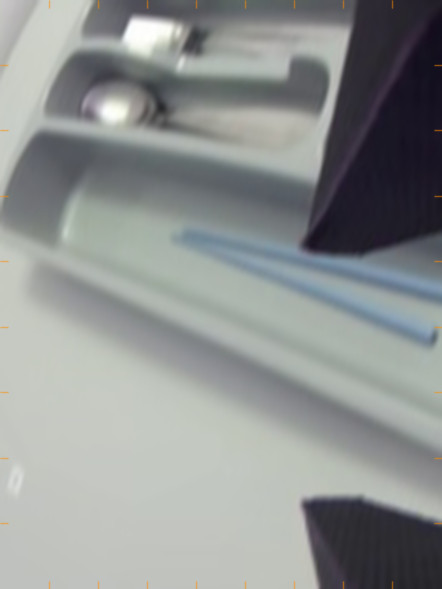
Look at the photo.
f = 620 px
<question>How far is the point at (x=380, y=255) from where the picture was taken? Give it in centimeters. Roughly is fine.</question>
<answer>29 cm</answer>
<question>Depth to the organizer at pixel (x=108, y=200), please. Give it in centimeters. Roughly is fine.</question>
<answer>43 cm</answer>
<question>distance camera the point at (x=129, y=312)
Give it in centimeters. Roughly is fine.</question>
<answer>39 cm</answer>
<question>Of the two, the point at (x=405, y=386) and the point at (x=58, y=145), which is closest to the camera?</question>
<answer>The point at (x=405, y=386)</answer>
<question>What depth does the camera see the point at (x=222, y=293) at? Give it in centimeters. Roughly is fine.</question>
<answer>35 cm</answer>
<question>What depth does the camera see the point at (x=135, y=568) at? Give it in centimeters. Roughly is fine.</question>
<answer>33 cm</answer>
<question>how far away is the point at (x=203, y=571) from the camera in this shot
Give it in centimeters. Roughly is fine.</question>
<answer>30 cm</answer>
